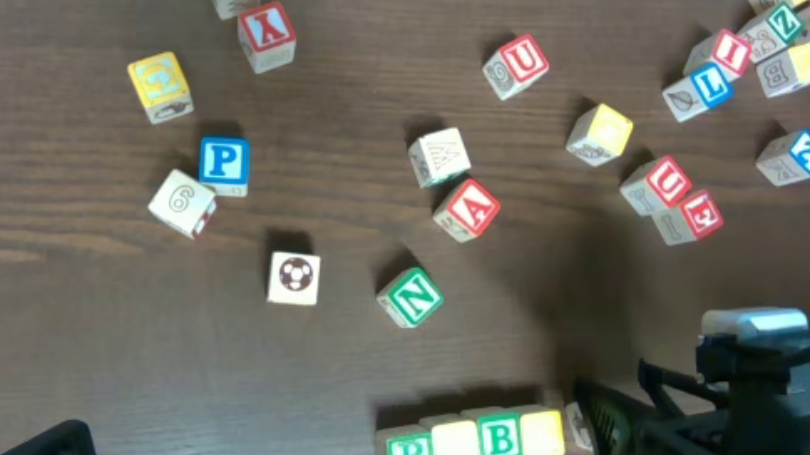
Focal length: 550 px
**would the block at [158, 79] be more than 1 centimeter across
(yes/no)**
yes

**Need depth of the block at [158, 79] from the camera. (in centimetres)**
~33.9 centimeters

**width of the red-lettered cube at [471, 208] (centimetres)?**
~3.9 centimeters

